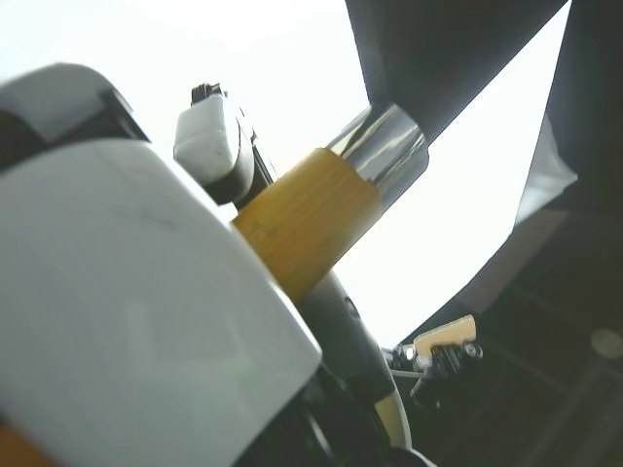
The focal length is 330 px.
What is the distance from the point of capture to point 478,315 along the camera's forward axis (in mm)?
2166

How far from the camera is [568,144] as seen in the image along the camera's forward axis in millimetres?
575

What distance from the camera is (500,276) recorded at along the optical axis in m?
2.179

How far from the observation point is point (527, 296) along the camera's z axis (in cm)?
211.3

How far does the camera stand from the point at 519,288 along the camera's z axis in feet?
7.003

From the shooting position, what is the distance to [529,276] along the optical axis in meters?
2.132

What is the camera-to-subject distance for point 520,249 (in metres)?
2.167
